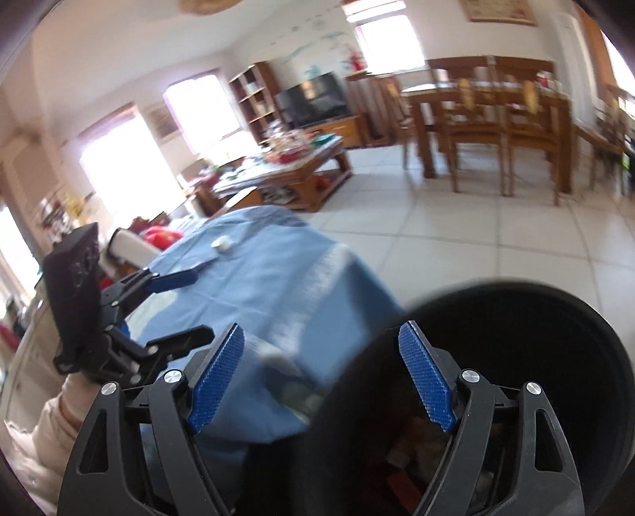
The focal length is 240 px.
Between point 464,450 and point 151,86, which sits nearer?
point 464,450

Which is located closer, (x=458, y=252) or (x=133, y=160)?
(x=458, y=252)

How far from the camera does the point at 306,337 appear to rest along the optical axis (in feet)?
0.92

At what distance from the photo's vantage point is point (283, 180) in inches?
80.01

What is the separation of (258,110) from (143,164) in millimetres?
2268

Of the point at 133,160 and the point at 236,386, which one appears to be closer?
the point at 236,386

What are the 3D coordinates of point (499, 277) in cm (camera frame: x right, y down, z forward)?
(87.8, 5.9, 95.6)

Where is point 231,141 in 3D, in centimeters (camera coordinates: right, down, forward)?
(-160.9, -228.3, 392.0)

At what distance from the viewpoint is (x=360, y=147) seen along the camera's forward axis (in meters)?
3.25

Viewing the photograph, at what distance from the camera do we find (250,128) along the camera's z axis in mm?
4133

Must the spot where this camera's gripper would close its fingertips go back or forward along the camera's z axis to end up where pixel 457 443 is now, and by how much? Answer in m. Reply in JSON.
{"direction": "back", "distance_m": 0.091}

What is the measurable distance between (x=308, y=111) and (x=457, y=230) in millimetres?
3239

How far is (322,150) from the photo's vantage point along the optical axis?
6.851ft

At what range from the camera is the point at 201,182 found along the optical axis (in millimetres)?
2993

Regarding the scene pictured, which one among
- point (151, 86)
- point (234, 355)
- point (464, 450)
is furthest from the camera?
point (151, 86)

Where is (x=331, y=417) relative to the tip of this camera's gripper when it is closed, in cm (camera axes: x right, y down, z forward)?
(0.8, 7.9, 3.2)

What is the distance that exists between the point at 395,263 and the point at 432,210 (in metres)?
0.57

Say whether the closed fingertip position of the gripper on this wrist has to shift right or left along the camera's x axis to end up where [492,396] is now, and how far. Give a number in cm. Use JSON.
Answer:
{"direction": "right", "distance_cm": 4.9}

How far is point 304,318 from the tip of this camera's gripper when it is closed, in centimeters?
15.9

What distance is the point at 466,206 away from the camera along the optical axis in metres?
1.45

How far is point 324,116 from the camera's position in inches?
131.94

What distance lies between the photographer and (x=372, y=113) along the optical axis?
2986mm

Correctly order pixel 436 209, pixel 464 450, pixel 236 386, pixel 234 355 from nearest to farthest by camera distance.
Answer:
pixel 464 450
pixel 234 355
pixel 236 386
pixel 436 209

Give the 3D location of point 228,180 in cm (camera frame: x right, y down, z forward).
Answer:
(-105.3, -99.4, 260.8)

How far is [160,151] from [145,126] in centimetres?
53.2

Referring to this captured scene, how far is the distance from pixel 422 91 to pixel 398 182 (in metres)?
0.87

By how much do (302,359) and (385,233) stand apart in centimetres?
139.3
